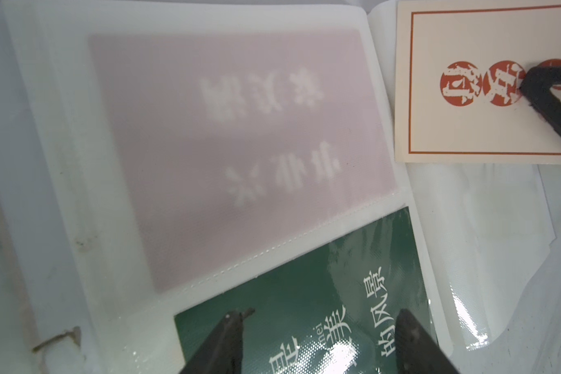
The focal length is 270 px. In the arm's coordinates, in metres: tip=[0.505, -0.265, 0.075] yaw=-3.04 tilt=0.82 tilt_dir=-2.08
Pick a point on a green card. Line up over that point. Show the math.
Green card: pixel (328, 301)
Spot straight below the gripper: (261, 291)
Gap right in the picture ≈ 0.037 m
Gap up in the picture ≈ -0.009 m
Picture right, in the arm's axes = (cos(yaw), sin(yaw)) = (cos(-3.04), sin(-3.04)) = (-0.995, -0.101)
Picture up, in the arm's axes = (-sin(yaw), cos(yaw)) = (0.101, -0.995)
Move = gap right × picture right + gap up × picture up = 0.037 × (-0.995, -0.101) + (-0.009) × (0.101, -0.995) = (-0.038, 0.005) m
New position = tip + move = (0.505, -0.265) + (-0.038, 0.005) = (0.467, -0.260) m
Distance to move = √((-0.038)² + 0.005²) = 0.038 m
Lined up before the move (within 0.02 m)? 0.038 ≥ 0.02, so no
